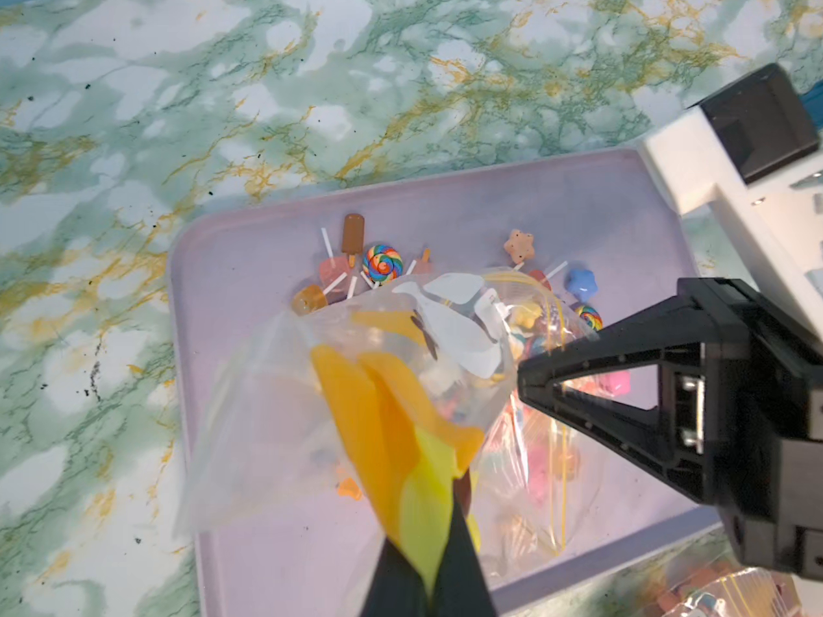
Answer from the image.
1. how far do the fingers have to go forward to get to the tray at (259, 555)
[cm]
about 9.4 centimeters
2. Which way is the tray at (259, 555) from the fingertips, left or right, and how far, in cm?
left by 9.6 centimeters
